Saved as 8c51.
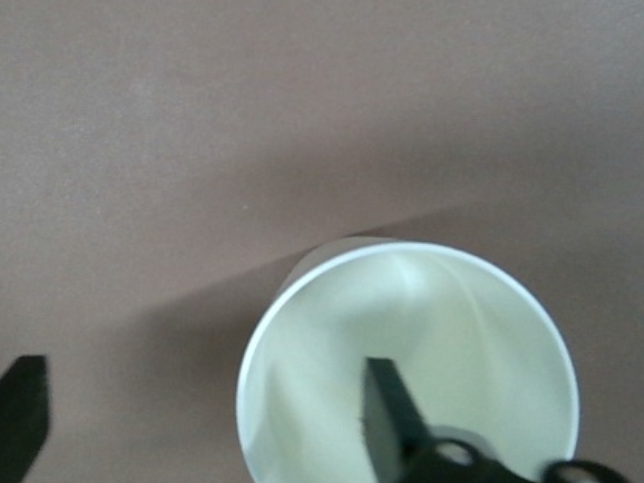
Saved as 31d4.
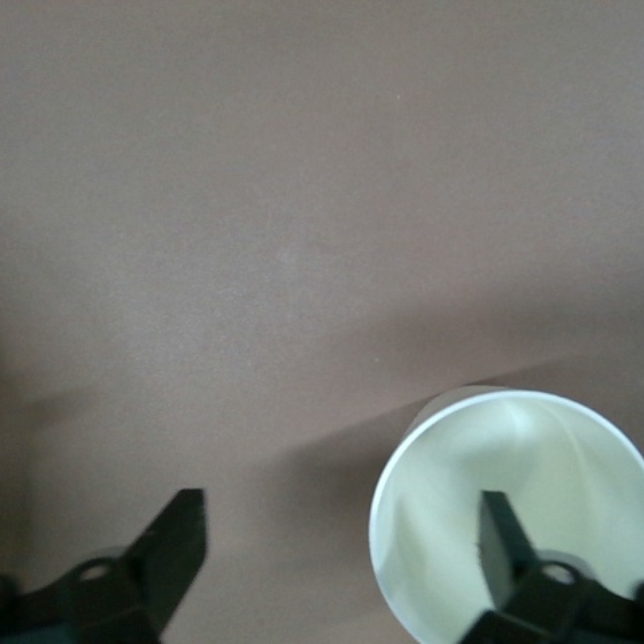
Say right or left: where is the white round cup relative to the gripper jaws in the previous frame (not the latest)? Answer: right
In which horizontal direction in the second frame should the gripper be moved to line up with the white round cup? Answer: right
